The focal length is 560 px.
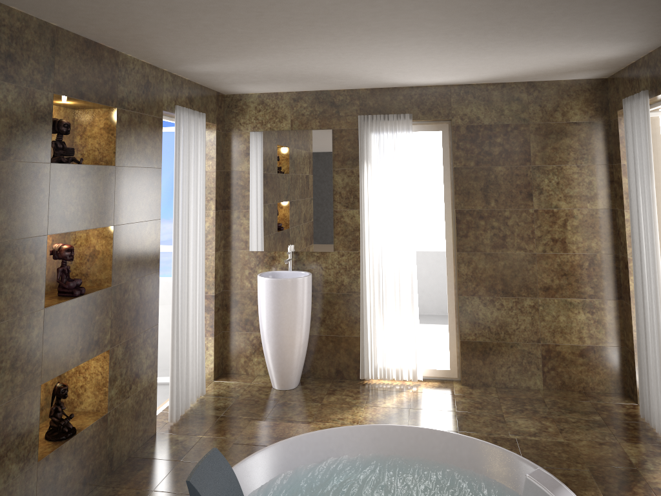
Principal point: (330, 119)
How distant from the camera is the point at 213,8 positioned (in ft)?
8.68

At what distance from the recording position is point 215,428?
3831 mm

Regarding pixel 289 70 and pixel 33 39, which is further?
pixel 289 70

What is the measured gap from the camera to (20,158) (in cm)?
262

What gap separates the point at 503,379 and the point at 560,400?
17.4 inches

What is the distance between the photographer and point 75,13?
270cm

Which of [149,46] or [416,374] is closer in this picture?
[149,46]

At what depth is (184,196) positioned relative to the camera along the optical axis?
423cm

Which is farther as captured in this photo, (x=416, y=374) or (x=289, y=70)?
(x=416, y=374)

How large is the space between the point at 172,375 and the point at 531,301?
112 inches

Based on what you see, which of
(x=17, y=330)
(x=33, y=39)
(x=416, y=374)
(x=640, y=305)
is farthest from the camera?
(x=416, y=374)

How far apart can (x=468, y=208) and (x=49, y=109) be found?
3.31m

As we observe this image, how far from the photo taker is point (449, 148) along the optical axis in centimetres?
491

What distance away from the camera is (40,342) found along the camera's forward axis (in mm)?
2711

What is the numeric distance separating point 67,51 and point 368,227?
2838mm

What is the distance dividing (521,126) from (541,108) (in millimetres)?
227

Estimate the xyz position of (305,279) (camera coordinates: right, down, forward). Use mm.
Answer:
(-209, 1309, 4574)

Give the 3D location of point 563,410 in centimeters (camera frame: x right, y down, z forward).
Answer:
(169, 211, 406)

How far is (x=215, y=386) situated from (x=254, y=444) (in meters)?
1.42

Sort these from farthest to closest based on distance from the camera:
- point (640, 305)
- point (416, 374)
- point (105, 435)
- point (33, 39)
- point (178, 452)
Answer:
point (416, 374) → point (640, 305) → point (178, 452) → point (105, 435) → point (33, 39)

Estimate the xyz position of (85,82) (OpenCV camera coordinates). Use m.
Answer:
(-1.37, -0.21, 3.13)

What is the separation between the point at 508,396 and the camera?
170 inches

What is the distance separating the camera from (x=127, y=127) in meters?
3.55
